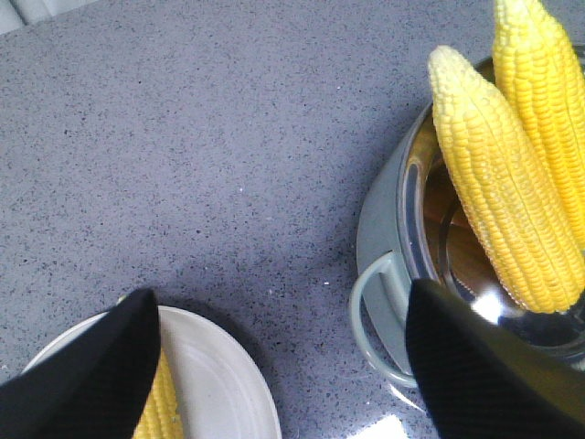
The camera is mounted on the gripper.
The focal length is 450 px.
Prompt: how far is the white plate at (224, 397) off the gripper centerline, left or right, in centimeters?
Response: 4.0 cm left.

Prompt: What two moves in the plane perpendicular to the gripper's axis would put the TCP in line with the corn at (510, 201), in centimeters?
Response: 13.0 cm right, 2.3 cm down.

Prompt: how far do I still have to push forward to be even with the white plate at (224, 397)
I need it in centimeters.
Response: 15.7 cm.

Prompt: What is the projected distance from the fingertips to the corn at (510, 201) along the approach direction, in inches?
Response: 5.4 in.

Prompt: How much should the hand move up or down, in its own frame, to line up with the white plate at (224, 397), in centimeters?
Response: 18.5 cm down.

